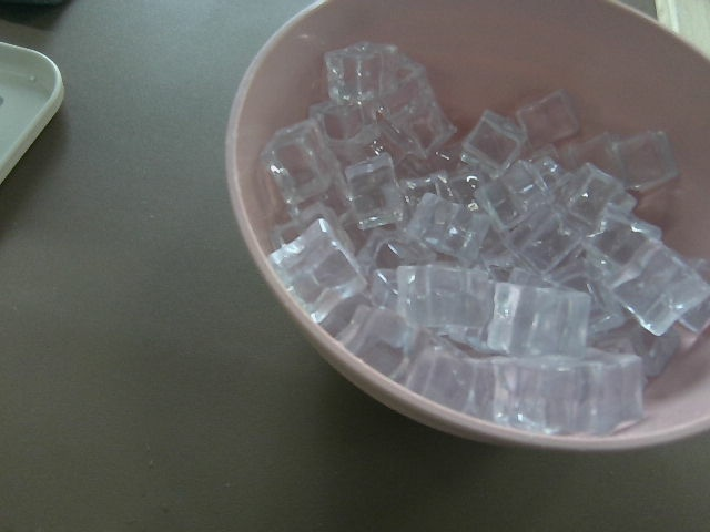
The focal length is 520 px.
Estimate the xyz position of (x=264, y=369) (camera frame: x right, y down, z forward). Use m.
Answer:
(-0.040, 0.045, 0.228)

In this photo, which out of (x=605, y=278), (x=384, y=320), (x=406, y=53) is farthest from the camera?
(x=406, y=53)

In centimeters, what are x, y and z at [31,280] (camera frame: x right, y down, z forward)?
(-15.1, 0.6, 23.9)

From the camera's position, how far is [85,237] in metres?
0.252

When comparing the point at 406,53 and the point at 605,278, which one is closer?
the point at 605,278

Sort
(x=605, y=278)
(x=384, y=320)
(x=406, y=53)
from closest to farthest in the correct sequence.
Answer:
(x=384, y=320)
(x=605, y=278)
(x=406, y=53)

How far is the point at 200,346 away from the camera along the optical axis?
0.231 meters

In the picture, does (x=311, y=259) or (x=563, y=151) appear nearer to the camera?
(x=311, y=259)

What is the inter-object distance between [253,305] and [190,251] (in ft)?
0.143

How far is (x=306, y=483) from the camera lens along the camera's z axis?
0.208m

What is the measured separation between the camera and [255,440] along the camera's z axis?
214 mm

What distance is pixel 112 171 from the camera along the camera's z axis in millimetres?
273

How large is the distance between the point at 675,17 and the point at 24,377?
1.467 ft

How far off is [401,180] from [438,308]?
7.8 centimetres

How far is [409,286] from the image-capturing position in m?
0.175

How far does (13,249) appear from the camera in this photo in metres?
0.246

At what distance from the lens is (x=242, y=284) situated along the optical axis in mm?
248

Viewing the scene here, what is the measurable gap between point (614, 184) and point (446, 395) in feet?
0.409

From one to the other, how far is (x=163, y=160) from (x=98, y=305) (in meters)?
0.088

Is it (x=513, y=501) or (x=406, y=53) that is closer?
(x=513, y=501)

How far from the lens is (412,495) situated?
0.209 metres

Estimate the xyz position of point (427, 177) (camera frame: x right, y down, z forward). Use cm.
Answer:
(3.2, -4.1, 22.9)
